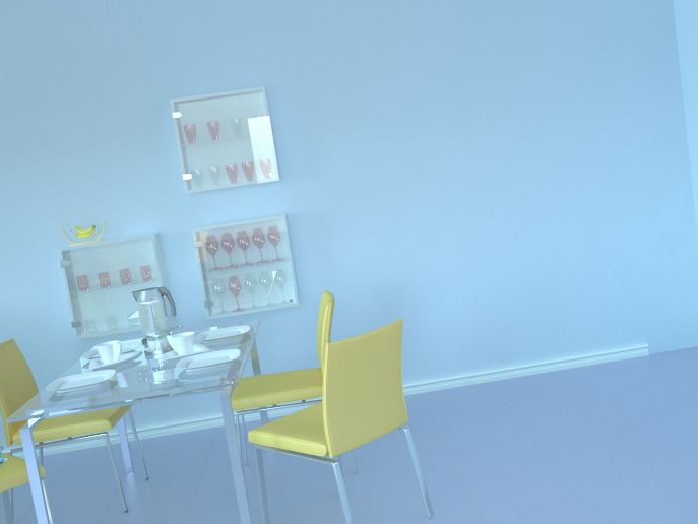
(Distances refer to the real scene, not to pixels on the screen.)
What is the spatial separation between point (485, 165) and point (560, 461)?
1.72 meters

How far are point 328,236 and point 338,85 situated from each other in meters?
0.75

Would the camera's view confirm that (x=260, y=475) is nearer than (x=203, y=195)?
Yes

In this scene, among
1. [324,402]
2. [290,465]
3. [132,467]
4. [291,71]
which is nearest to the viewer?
[324,402]

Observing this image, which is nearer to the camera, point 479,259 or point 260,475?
point 260,475

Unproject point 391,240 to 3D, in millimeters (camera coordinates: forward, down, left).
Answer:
(4579, -111, -218)

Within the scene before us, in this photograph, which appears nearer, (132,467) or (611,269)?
(132,467)

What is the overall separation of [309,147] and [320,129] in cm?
11

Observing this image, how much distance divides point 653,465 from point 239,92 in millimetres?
2499

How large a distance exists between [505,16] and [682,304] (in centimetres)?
176

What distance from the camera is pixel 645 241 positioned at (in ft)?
15.2

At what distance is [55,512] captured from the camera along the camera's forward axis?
3753mm

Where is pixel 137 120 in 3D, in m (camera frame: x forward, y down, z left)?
(4.47, -0.69, 1.03)

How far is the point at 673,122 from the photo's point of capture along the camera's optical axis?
15.0 ft

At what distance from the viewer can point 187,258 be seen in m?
4.55

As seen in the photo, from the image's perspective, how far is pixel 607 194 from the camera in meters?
4.60

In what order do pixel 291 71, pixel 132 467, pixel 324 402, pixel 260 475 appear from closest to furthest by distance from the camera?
pixel 324 402, pixel 260 475, pixel 132 467, pixel 291 71

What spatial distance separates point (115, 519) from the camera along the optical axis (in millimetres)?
3558

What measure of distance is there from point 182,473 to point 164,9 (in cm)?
219

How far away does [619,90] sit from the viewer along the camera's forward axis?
4541 mm

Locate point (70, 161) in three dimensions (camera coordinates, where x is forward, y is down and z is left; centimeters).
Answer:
(448, -49, 135)

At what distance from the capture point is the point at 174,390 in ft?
9.68

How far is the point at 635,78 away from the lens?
4.53 meters
